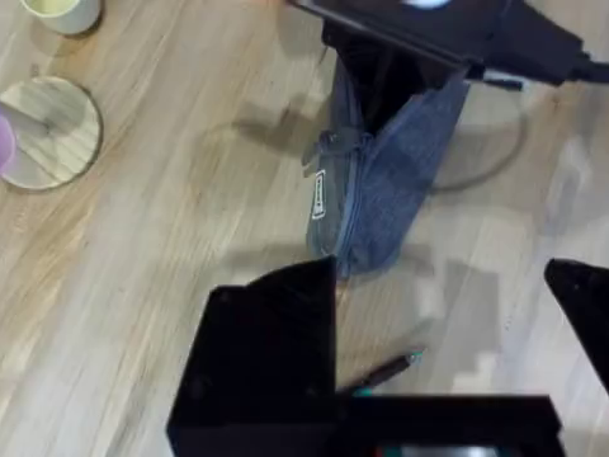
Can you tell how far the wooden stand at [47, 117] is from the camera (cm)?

42.0 cm

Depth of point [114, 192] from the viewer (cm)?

41.6 cm

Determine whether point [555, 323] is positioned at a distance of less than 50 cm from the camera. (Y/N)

Y

